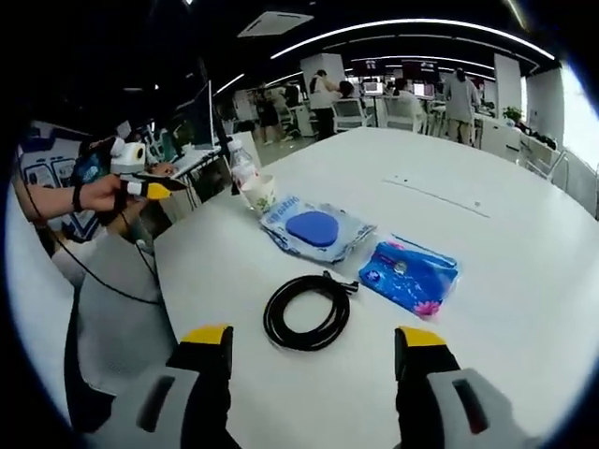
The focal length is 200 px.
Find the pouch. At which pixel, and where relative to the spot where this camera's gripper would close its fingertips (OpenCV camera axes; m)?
[316, 229], offset (0.004, -0.066, 0.228)

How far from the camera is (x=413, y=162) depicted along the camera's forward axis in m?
0.541

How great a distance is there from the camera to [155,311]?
11.86 inches

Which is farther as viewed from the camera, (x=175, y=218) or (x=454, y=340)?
(x=175, y=218)

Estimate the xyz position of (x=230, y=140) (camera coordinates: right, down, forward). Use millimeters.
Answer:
(-303, -370, 666)

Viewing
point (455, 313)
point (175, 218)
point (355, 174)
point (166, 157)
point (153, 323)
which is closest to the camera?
point (455, 313)

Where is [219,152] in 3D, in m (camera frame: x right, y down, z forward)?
(-0.305, -0.287, 0.587)

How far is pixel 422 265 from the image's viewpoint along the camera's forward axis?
9.52 inches

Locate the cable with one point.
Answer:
(306,310)

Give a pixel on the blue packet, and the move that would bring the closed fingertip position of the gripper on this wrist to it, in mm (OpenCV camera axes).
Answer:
[410,274], offset (132, 0, 120)

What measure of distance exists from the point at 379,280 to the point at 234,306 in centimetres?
21.8

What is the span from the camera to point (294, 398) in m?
0.163

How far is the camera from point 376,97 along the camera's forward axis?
2670mm

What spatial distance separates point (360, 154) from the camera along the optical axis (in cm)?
64.5

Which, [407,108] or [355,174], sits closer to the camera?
[355,174]

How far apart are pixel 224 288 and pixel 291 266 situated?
4.84 inches

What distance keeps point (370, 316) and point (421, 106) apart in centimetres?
297.8

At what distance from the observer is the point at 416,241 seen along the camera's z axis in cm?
30.1

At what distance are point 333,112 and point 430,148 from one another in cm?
241.2

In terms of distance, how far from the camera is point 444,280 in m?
0.211
